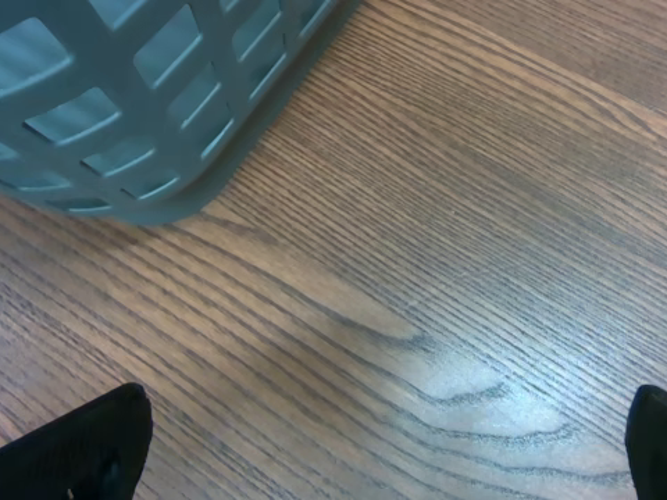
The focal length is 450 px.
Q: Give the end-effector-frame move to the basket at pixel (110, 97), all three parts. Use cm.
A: 6.8 cm to the left, 5.7 cm up, 4.8 cm forward.
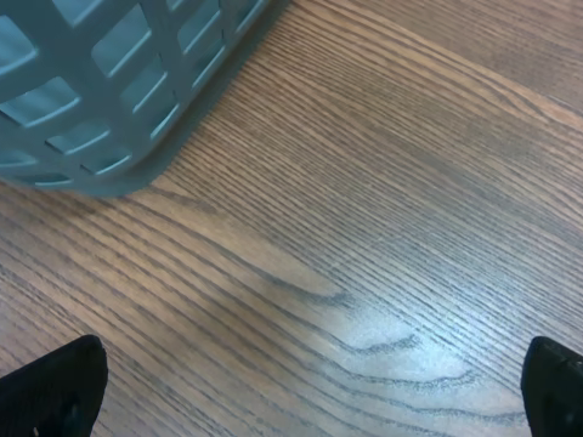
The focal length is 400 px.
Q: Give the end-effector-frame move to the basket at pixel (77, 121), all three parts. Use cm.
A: 7.3 cm to the left, 4.5 cm up, 5.5 cm forward.
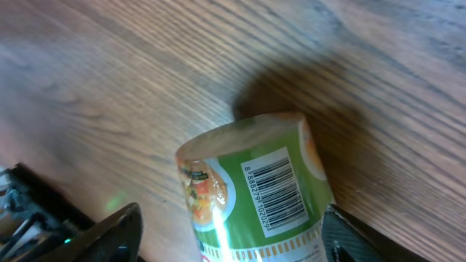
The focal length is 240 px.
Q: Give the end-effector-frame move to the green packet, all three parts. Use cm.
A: 1.2 cm to the right, 0.6 cm up, 0.7 cm forward.
